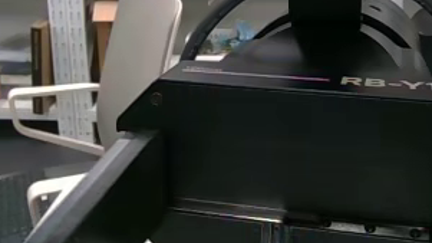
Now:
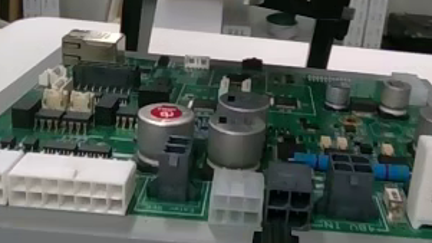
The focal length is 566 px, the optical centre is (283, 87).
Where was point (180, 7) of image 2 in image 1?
hidden
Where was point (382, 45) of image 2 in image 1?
hidden
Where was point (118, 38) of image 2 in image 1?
out of view
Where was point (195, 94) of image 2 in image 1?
out of view
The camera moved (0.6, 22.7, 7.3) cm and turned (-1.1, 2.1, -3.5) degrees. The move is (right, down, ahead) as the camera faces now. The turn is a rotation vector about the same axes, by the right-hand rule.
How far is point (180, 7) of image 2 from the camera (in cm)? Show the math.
Match in image 1: hidden, so can't triangulate
Estimated depth ≈ 268.4 cm
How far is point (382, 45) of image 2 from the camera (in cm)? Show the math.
Match in image 1: hidden, so can't triangulate
Estimated depth ≈ 290.1 cm
